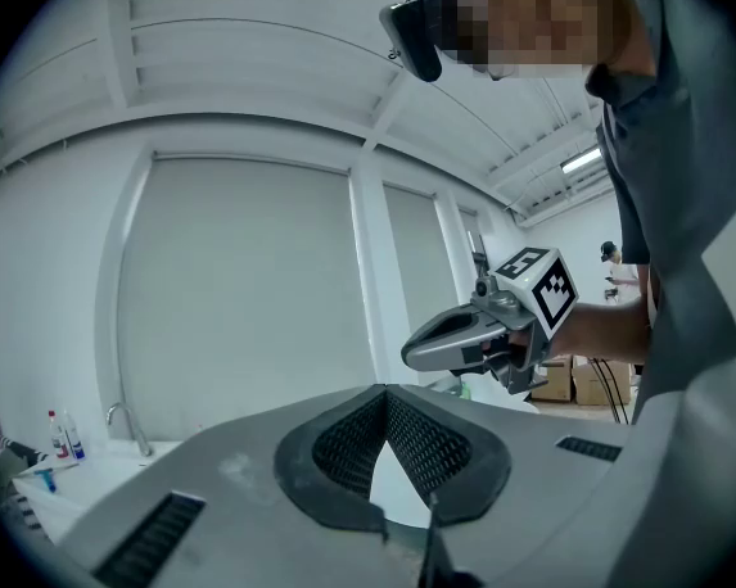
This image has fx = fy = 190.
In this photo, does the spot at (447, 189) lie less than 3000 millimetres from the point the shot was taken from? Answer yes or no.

Yes.

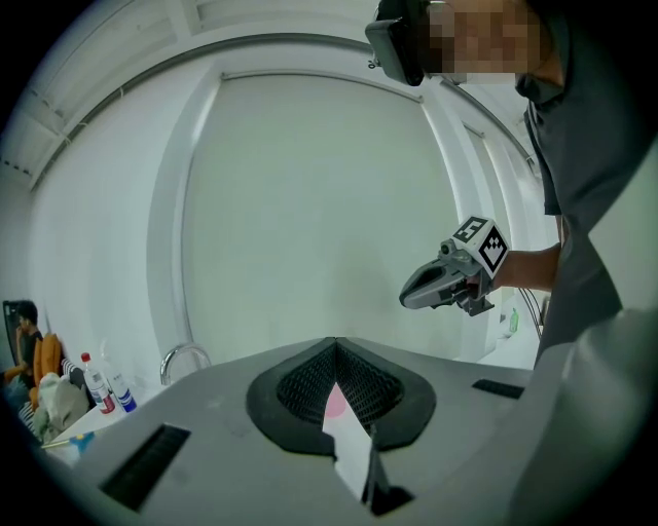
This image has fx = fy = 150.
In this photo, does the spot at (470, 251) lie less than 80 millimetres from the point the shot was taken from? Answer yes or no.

No.

